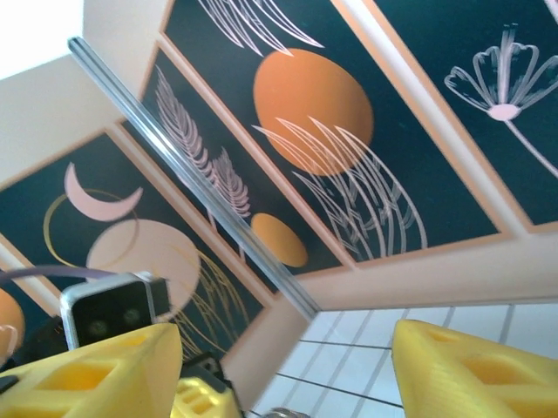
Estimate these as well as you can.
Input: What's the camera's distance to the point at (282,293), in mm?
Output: Looks like 971 mm.
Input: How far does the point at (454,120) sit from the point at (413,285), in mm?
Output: ~358 mm
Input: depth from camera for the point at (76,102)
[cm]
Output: Roughly 82 cm.
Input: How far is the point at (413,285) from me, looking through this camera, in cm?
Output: It's roughly 68 cm from the lens.
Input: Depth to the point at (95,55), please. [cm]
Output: It's 85 cm away.
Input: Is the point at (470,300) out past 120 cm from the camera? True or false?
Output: False.
